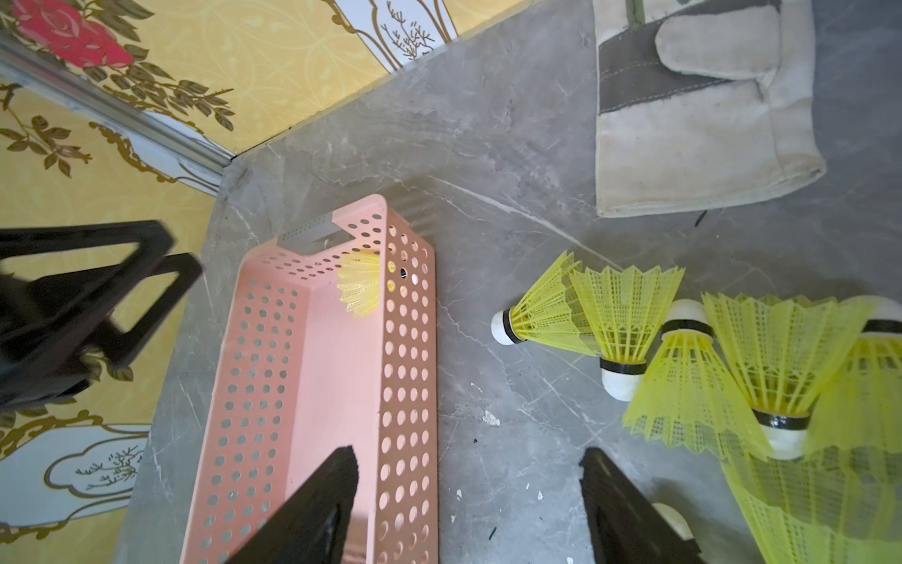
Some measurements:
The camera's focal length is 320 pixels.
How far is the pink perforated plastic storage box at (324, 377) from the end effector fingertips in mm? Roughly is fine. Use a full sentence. The separation between the fingertips and the pink perforated plastic storage box measures 303 mm.
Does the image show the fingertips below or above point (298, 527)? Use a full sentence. In the image, the fingertips are above point (298, 527).
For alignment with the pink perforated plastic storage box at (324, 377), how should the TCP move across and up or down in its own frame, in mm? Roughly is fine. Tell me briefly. Move 154 mm to the left and 156 mm down.
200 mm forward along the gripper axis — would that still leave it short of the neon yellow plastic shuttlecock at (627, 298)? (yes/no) no
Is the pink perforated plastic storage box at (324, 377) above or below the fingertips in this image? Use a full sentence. In the image, the pink perforated plastic storage box at (324, 377) is above the fingertips.
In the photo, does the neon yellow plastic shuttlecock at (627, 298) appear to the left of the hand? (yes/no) no
